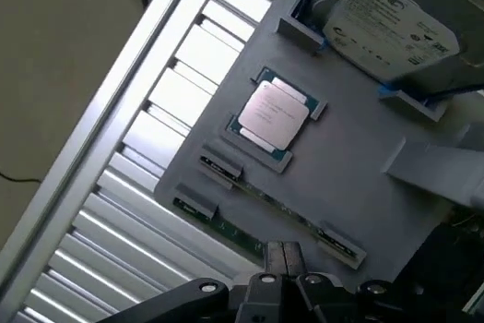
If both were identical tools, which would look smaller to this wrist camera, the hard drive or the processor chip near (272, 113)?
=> the processor chip
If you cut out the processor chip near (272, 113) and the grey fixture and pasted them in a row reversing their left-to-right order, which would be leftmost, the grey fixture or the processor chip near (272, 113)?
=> the grey fixture
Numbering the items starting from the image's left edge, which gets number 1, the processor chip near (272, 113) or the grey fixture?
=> the processor chip
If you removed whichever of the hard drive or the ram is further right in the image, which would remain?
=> the ram
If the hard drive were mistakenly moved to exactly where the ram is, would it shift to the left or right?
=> left
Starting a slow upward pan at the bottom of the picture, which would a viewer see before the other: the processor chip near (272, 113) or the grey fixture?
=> the grey fixture
